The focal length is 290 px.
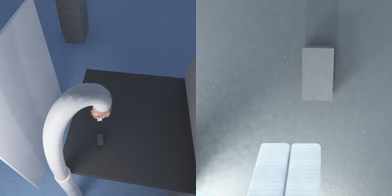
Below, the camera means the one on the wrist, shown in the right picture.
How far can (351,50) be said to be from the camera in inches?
13.53

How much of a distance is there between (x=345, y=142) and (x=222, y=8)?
22.3cm

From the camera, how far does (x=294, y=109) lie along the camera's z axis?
371 millimetres

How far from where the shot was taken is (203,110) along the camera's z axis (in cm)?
38.8

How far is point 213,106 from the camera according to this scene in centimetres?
38.4

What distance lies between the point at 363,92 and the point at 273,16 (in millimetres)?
142

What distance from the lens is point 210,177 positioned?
0.41 metres

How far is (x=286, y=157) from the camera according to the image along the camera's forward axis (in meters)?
0.10

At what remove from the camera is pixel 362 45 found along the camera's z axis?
1.117 feet

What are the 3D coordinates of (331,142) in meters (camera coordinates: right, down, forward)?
(0.049, 0.057, 0.374)

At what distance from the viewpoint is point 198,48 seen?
369 mm

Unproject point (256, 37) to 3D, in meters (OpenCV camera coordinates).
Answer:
(-0.045, -0.072, 0.356)

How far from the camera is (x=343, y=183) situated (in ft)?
1.27

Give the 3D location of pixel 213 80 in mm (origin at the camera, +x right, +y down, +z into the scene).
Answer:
(-100, -21, 376)
